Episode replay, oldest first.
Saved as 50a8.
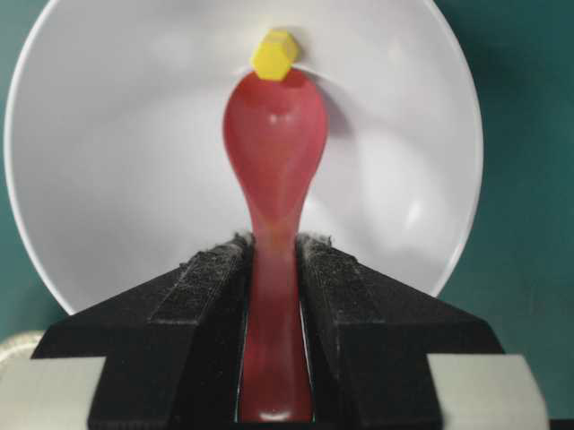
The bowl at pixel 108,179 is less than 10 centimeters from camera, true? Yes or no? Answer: No.
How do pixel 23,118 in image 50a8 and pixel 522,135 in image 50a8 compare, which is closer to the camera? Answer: pixel 23,118 in image 50a8
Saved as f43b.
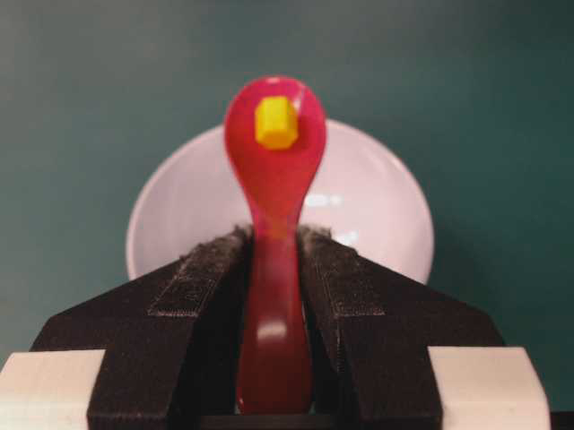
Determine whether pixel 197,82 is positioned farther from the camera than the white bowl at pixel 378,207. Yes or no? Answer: Yes.
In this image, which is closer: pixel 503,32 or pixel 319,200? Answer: pixel 319,200
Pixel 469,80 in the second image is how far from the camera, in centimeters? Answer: 45.3
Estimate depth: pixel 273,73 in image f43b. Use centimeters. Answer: 46.8
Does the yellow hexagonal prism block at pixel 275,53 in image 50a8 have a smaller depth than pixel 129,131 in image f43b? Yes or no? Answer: Yes.
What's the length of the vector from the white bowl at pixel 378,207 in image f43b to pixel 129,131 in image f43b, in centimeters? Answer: 21.0
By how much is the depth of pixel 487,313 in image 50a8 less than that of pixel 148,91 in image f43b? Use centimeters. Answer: 21.1
